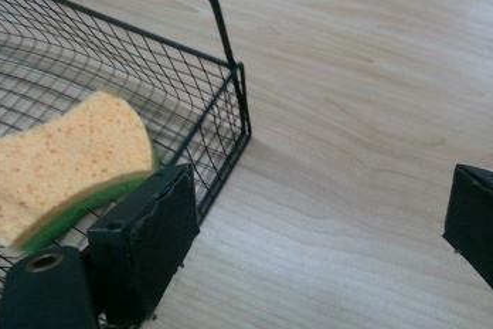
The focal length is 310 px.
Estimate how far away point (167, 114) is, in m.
0.238
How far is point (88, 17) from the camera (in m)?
0.289
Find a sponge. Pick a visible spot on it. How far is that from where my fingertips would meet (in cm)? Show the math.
Where the fingertips would meet: pixel (318, 176), depth ~ 11.2 cm
Sponge: pixel (64, 165), depth ~ 18.4 cm
Ahead = object depth - fingertip depth = 18.4 - 11.2 = 7.2 cm
Right of the fingertips ~ -14.7 cm
Down from the fingertips ~ -0.2 cm
Straight-line distance = sqrt(ahead**2 + right**2 + down**2) = sqrt(7.2**2 + (-14.7)**2 + (-0.2)**2) = 16.4 cm
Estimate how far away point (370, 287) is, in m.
0.186
